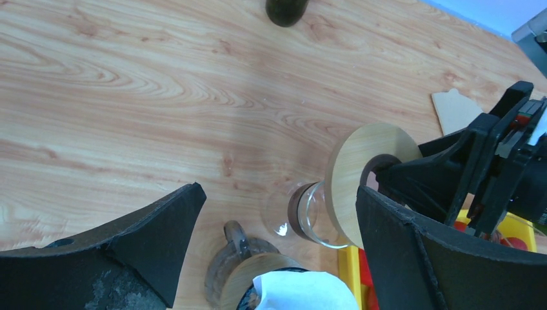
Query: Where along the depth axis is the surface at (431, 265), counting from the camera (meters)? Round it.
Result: It's roughly 0.08 m from the lens.
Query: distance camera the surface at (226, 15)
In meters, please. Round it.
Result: Around 0.43 m.
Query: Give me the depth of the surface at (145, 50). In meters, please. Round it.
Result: The surface at (145, 50) sits about 0.38 m away.
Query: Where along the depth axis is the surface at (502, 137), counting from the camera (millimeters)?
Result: Depth: 170 mm.
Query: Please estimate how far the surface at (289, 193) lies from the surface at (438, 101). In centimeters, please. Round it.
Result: Roughly 36 cm.
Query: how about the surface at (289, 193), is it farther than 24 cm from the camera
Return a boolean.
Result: True
